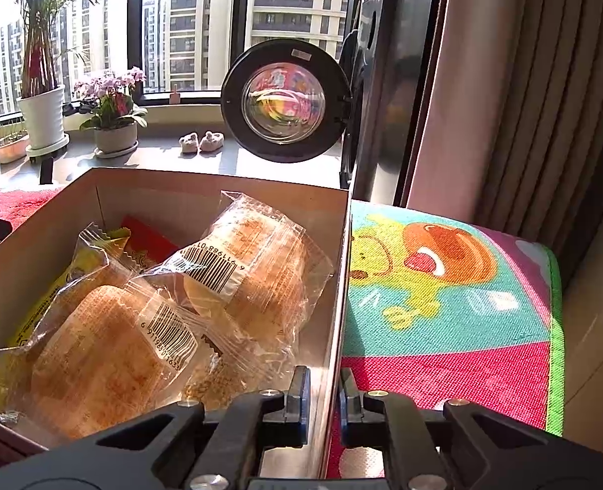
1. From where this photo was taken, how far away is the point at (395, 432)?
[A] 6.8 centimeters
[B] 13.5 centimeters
A
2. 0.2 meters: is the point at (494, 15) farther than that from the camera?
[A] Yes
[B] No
A
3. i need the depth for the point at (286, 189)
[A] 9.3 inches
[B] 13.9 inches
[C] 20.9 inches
A
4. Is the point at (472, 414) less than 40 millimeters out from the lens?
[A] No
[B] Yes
A
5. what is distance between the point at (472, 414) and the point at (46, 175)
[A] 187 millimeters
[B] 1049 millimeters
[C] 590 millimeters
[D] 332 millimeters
B
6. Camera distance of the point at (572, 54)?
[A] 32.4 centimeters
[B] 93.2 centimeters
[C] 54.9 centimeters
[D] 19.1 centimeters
A
